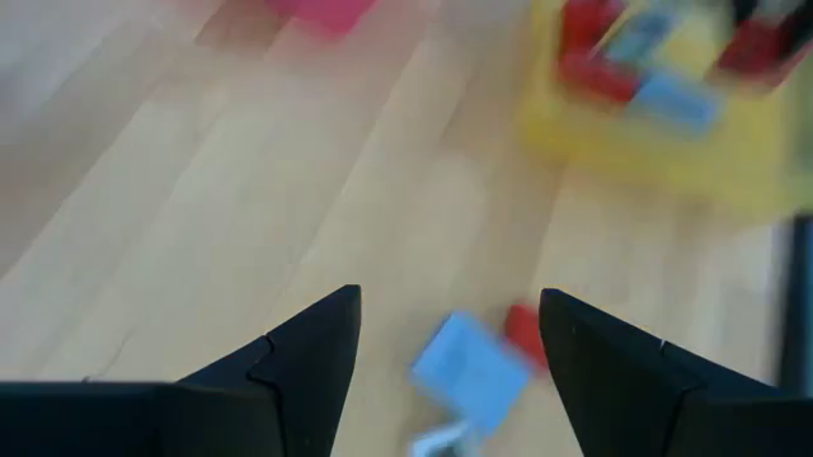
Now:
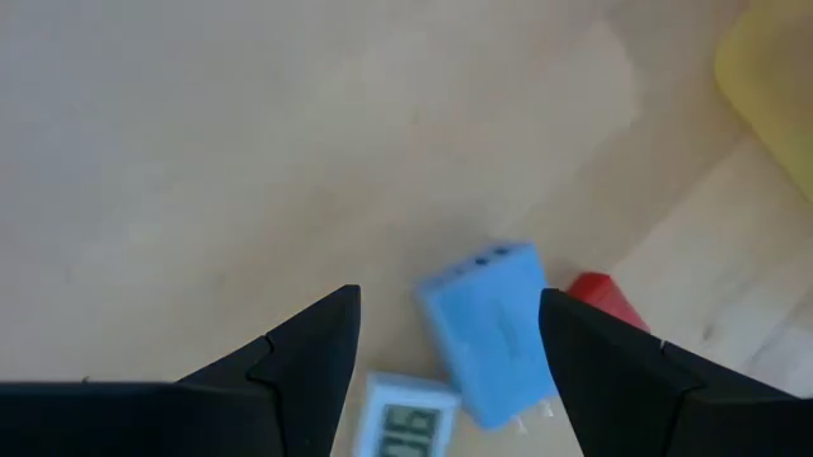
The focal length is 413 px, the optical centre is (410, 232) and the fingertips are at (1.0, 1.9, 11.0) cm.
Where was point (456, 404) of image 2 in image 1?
[469, 427]
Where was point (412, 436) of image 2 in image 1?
out of view
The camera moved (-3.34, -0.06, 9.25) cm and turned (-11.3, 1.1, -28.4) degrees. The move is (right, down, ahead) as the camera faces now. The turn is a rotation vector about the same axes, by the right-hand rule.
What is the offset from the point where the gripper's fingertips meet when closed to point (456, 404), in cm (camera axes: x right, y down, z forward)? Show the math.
Match in image 1: (469, 427)
Lens distortion: small
Corrected for the turn = (469, 427) rotated by (11.3, -1.1, 28.4) degrees = (384, 340)
Shift in x = 384 - 456 = -72 px
Pixels from centre = 384 - 410 = -26 px
Depth = (focal length * move right - pixels from centre * move ahead) / shift = (413 * (-3.34) - (-26) * 9.25) / (-72) = (-1379.42 - (-240.5)) / (-72) = -1138.92 / (-72) = 15.8 cm
Right of the camera = (x - centre x) * depth / focal length = (456 - 410) * 15.8 / 413 = 1.8 cm
Down from the camera = (y - centre y) * depth / focal length = (404 - 232) * 15.8 / 413 = 6.6 cm
Offset = (right, down, depth) - fingertips = (1.8, 6.6, 15.8) - (1.0, 1.9, 11.0) = (0.8, 4.7, 4.8) cm
Between the fingers? no
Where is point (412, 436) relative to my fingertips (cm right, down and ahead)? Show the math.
Match in image 1: out of view, so can't triangulate
Depth ≈ 15.4 cm
Right of the camera = (x - centre x) * depth / focal length = (412 - 410) * 15.4 / 413 = 0.1 cm
Down from the camera = (y - centre y) * depth / focal length = (436 - 232) * 15.4 / 413 = 7.6 cm
Offset = (right, down, depth) - fingertips = (0.1, 7.6, 15.4) - (1.0, 1.9, 11.0) = (-0.9, 5.7, 4.4) cm
Between the fingers? no
